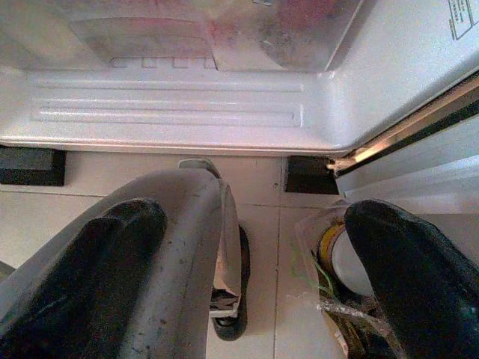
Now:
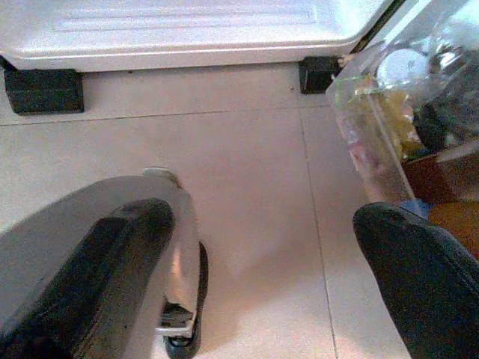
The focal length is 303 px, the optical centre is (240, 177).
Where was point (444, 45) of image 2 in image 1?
hidden
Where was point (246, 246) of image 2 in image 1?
hidden
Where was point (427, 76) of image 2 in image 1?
hidden
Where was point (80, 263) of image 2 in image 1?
on the gripper
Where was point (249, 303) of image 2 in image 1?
out of view
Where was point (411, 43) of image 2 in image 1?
hidden
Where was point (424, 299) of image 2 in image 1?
on the gripper
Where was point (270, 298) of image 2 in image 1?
out of view
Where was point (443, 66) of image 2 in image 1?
hidden
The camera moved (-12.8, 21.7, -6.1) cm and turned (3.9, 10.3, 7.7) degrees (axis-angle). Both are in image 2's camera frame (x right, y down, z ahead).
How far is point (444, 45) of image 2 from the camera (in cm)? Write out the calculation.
Match in image 1: hidden, so can't triangulate
Depth ~ 36.7 cm
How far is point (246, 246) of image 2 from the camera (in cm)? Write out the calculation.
Match in image 1: hidden, so can't triangulate
Depth ~ 55.8 cm
